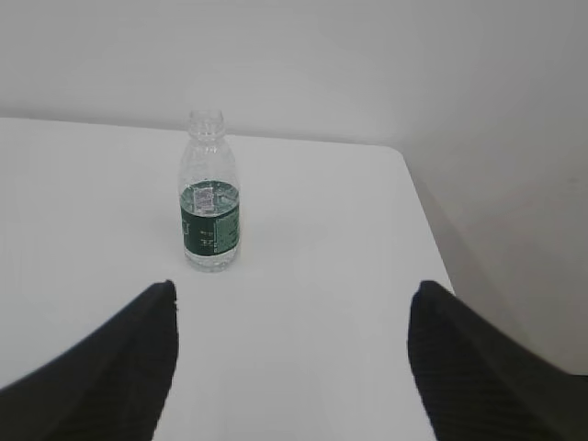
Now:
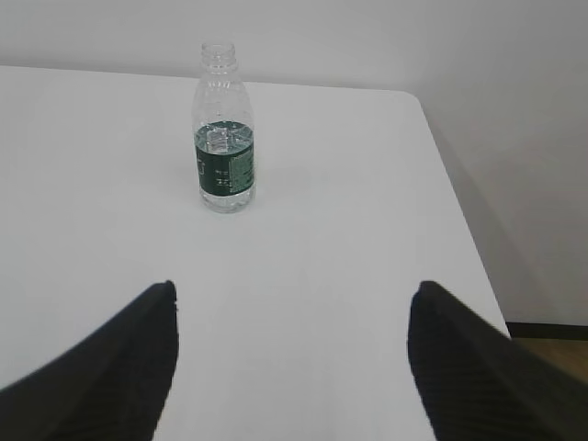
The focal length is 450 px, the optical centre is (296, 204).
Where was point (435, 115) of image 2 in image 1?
[418, 169]
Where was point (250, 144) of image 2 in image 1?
[236, 205]
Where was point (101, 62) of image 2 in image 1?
[90, 115]
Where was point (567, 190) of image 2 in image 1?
[548, 243]
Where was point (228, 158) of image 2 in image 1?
[213, 219]
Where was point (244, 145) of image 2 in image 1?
[230, 206]
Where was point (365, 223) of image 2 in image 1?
[349, 283]
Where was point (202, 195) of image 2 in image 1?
[186, 254]
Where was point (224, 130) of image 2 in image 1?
[210, 190]
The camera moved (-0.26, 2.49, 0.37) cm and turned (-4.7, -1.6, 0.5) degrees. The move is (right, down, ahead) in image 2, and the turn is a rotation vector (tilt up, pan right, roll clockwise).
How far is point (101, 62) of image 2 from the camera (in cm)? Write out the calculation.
In image 1: (90, 115)
Lens distortion: small
Without the rotation = (90, 115) rotated by (4.7, 1.6, -0.5) degrees = (100, 79)
Shift in y = 79 - 62 = 17 px
Pixels from centre = 79 - 204 = -125 px
Depth = (focal length · move down - pixels from centre · move ahead) / shift = (450 · 2.49 - (-125) · 0.37) / 17 = (1120.5 - (-46.25)) / 17 = 1166.75 / 17 = 68.6 cm
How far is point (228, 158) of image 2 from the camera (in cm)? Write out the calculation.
In image 1: (213, 219)
Lens distortion: small
Without the rotation = (213, 219) rotated by (4.7, 1.6, -0.5) degrees = (226, 183)
Shift in y = 183 - 158 = 25 px
Pixels from centre = 183 - 204 = -21 px
Depth = (focal length · move down - pixels from centre · move ahead) / shift = (450 · 2.49 - (-21) · 0.37) / 25 = (1120.5 - (-7.77)) / 25 = 1128.27 / 25 = 45.1 cm
